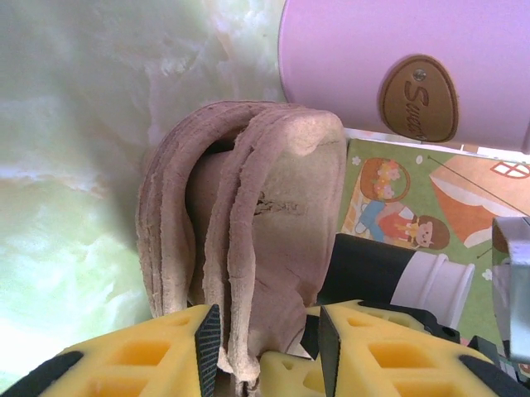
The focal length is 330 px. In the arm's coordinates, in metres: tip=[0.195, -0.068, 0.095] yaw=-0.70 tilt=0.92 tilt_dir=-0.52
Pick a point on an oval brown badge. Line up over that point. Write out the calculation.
Oval brown badge: at (418, 102)
Going straight down, the gripper lands at: (249, 289)
Offset right in the image ≈ 0.121 m
Offset up in the image ≈ 0.049 m
Image right, in the arm's axes = (cos(yaw), sin(yaw)) = (cos(-0.70), sin(-0.70)) = (0.765, -0.644)
Image up, in the arm's axes = (-sin(yaw), cos(yaw)) = (0.644, 0.765)
Move = offset right × image right + offset up × image up = 0.121 × (0.765, -0.644) + 0.049 × (0.644, 0.765) = (0.124, -0.040) m
Goal = tip + move = (0.195, -0.068) + (0.124, -0.040) = (0.319, -0.108) m
Length of the move = √(0.124² + (-0.040)²) = 0.130 m
Lined up before the move (within 0.02 m)? 0.130 ≥ 0.02, so no
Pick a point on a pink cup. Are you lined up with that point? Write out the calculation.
Pink cup: at (346, 50)
Going straight down, the gripper lands at: (249, 289)
Offset right in the image ≈ 0.116 m
Offset up in the image ≈ 0.074 m
Image right, in the arm's axes = (cos(yaw), sin(yaw)) = (cos(-0.70), sin(-0.70)) = (0.765, -0.644)
Image up, in the arm's axes = (-sin(yaw), cos(yaw)) = (0.644, 0.765)
Move = offset right × image right + offset up × image up = 0.116 × (0.765, -0.644) + 0.074 × (0.644, 0.765) = (0.136, -0.018) m
Goal = tip + move = (0.195, -0.068) + (0.136, -0.018) = (0.331, -0.086) m
Length of the move = √(0.136² + (-0.018)²) = 0.137 m
Lined up (within 0.02 m)? 0.137 ≥ 0.02, so no
